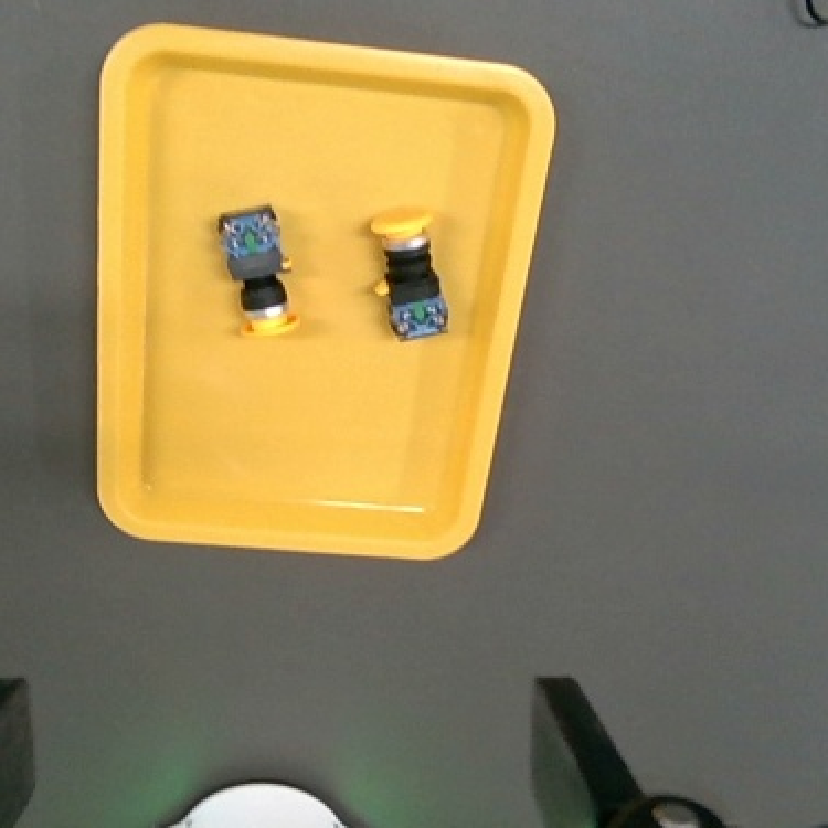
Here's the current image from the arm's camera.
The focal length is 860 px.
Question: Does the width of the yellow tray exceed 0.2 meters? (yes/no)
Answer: yes

